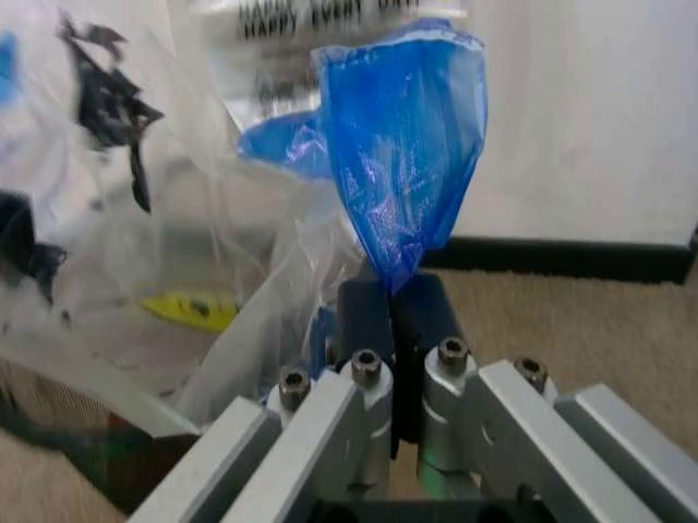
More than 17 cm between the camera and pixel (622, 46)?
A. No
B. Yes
B
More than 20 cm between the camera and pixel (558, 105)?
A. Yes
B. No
A
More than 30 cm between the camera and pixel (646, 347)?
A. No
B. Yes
B
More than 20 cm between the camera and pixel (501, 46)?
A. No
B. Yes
B
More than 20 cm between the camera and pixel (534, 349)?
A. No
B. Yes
B
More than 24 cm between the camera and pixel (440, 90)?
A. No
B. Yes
A
